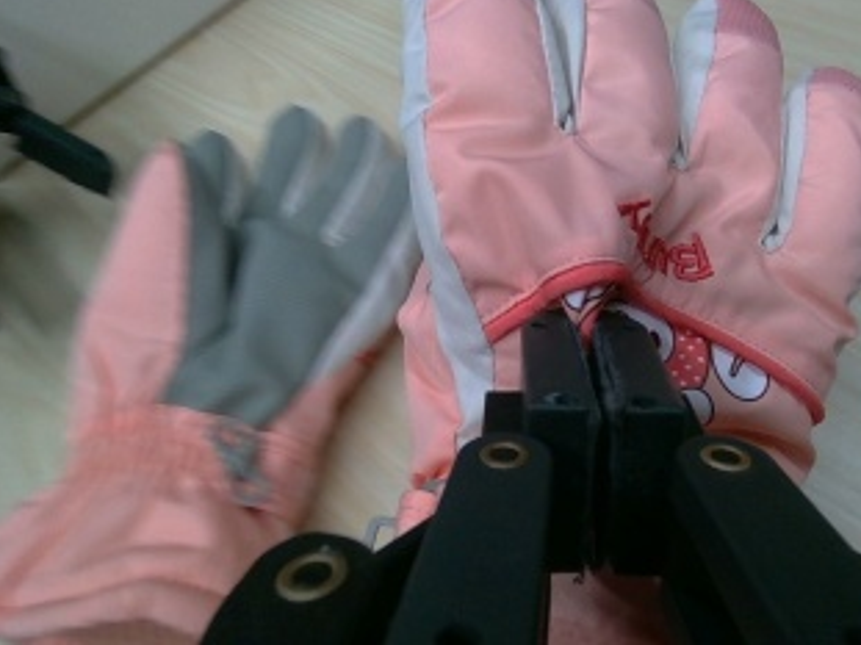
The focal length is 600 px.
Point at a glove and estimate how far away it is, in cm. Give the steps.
Pixel: (250, 292)
Edges: (78, 338), (317, 453)
Span in pixels = √((317 - 78)² + (453 - 338)²) = 265 px
Physical span ≈ 9.0 cm
Distance from the camera = focal length × physical span / span in pixels = 600 × 9.0 / 265 = 20.4 cm
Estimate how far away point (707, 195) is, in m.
0.122
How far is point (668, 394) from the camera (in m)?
0.078
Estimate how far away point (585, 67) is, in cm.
12.0
